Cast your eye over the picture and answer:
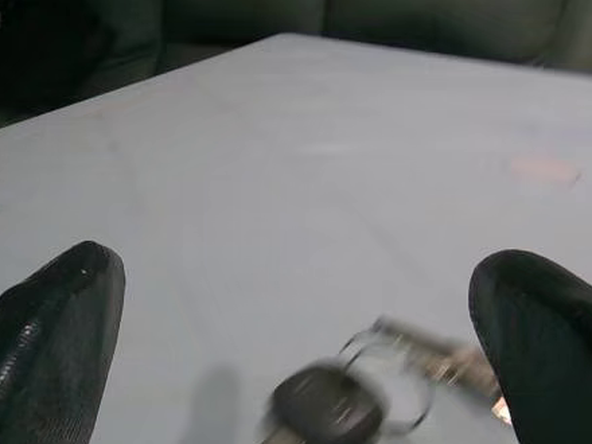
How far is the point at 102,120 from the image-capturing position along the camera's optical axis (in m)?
0.446

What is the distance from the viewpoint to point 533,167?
0.415 metres

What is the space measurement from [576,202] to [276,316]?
233 mm

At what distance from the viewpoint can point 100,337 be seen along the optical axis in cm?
8.6

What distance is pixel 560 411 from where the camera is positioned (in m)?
0.077

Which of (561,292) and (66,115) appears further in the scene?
(66,115)

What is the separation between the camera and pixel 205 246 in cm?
27.7

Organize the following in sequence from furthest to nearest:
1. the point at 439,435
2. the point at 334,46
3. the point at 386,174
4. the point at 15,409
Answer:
the point at 334,46 > the point at 386,174 > the point at 439,435 > the point at 15,409

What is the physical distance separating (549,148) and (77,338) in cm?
45.1

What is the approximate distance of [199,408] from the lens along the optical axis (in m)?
0.182

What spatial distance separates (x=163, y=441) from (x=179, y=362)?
0.119 feet

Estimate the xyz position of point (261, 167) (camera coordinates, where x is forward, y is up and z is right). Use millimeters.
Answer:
(379, 38, -24)

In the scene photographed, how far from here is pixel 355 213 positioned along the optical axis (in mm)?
324

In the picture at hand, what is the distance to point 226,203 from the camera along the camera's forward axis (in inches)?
12.70

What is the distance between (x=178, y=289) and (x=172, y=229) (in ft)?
0.189

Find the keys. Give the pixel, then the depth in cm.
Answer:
(341,416), 17.2 cm

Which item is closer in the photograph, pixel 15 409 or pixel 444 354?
pixel 15 409

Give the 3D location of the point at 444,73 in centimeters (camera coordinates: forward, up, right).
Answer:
(78.9, 20.7, 20.5)
